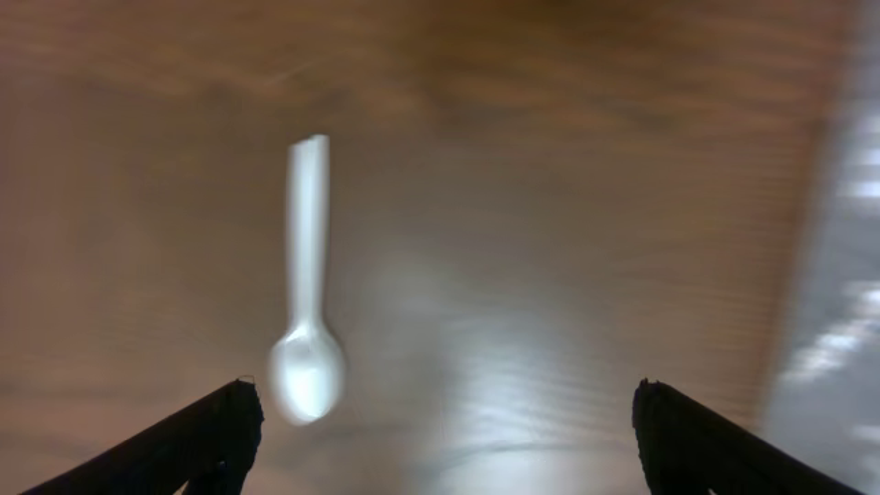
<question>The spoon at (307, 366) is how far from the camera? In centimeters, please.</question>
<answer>Looks like 25.8 cm.</answer>
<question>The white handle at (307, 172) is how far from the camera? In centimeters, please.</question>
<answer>Looks like 23.6 cm.</answer>
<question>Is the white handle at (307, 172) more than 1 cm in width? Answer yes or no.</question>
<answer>Yes.</answer>
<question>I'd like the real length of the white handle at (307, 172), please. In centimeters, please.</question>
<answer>Probably 10.2 cm.</answer>
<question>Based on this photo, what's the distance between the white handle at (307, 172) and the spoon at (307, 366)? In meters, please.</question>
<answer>Straight line: 0.111 m.</answer>
